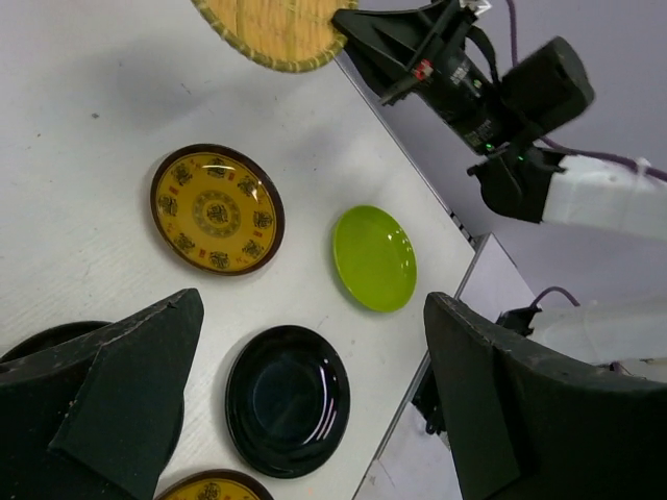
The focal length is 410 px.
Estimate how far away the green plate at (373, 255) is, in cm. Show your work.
Physical span ≈ 15.1 cm
Edges: (357, 206), (392, 311)
Span in the image = √((392 - 357)² + (311 - 206)²) = 111 px
Depth = focal length · physical span / span in the image = 410 · 15.1 / 111 = 55.8 cm
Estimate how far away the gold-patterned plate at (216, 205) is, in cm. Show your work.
Physical span ≈ 14.9 cm
Edges: (155, 178), (280, 241)
Span in the image = √((280 - 155)² + (241 - 178)²) = 140 px
Depth = focal length · physical span / span in the image = 410 · 14.9 / 140 = 43.6 cm
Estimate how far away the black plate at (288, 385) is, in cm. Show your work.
Physical span ≈ 14.8 cm
Edges: (287, 326), (287, 477)
Span in the image = 477 - 326 = 151 px
Depth = focal length · physical span / span in the image = 410 · 14.8 / 151 = 40.2 cm
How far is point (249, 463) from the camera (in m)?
0.378
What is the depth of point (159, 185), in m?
0.410
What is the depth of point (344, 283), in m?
0.513
